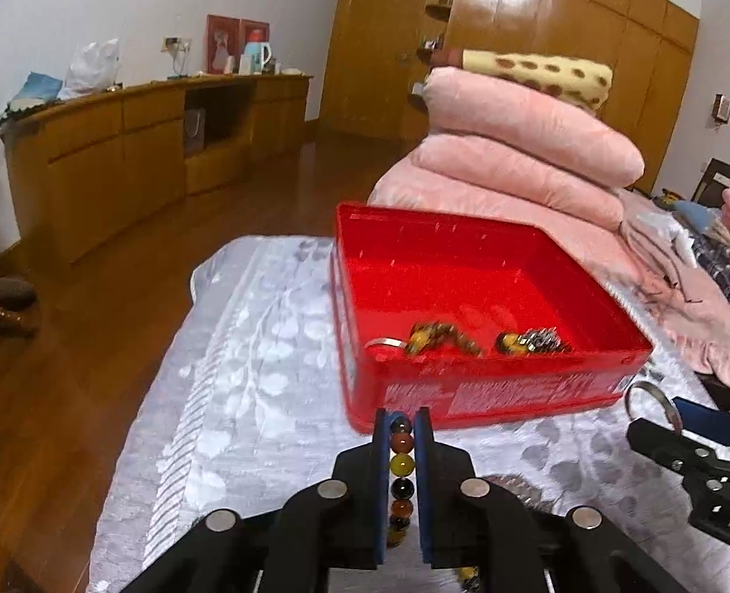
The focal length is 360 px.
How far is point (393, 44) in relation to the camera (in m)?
3.026

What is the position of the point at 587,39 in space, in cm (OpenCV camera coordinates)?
(182.5, -231.1, 210.6)

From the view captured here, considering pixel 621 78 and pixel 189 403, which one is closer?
pixel 189 403

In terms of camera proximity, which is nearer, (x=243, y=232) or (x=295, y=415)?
(x=295, y=415)

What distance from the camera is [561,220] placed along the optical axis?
0.847 m

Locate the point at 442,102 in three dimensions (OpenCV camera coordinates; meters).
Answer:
(0.188, -0.512, 0.840)

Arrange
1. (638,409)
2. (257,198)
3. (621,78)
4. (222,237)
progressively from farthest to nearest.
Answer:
(621,78) → (257,198) → (222,237) → (638,409)

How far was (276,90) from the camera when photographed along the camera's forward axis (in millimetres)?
2050

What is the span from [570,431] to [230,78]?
6.690 feet

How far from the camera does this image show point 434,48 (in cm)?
273.6

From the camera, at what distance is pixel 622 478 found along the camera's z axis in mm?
194

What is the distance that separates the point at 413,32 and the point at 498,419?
3837mm

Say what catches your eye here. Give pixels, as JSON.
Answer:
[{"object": "multicolour bead bracelet", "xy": [401, 463]}, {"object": "bangle", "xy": [649, 388]}]

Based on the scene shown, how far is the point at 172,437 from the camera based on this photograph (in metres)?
0.193

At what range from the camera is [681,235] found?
827 millimetres

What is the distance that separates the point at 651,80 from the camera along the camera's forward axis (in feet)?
6.728

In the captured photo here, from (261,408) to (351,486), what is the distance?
0.164 metres

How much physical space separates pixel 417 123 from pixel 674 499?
377.4 centimetres
